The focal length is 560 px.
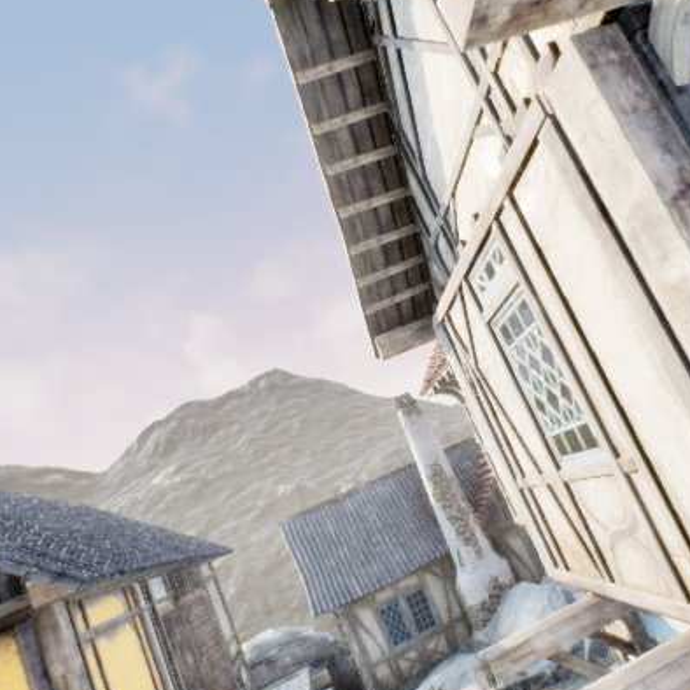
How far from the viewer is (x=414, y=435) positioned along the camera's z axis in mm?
17377

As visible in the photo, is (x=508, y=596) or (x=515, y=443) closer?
(x=515, y=443)

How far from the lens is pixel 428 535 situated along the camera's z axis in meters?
17.5

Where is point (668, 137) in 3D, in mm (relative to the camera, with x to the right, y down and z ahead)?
(1434, -910, 2390)

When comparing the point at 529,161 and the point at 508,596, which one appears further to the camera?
the point at 508,596

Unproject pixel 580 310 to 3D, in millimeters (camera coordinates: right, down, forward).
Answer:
(1419, -198, 3229)

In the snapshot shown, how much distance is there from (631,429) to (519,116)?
203cm

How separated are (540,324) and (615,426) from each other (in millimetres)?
840

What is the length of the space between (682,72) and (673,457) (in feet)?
6.16

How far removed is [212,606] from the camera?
573 inches

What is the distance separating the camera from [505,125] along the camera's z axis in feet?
12.2

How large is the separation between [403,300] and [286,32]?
287cm

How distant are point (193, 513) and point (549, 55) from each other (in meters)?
84.1

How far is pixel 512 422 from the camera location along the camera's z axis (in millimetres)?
5003

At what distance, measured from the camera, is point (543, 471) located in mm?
4692

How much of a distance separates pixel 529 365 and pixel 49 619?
5.65m

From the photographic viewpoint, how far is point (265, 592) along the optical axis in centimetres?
5041

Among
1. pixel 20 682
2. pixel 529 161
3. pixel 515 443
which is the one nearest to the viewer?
pixel 529 161

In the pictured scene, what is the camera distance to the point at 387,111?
576cm

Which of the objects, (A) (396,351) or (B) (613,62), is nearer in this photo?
(B) (613,62)

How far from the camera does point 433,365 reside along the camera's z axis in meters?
10.4

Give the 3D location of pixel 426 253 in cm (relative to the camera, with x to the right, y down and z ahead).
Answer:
(96, -102, 634)

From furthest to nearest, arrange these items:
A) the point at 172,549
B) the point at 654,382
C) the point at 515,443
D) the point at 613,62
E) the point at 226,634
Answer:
the point at 226,634
the point at 172,549
the point at 515,443
the point at 654,382
the point at 613,62
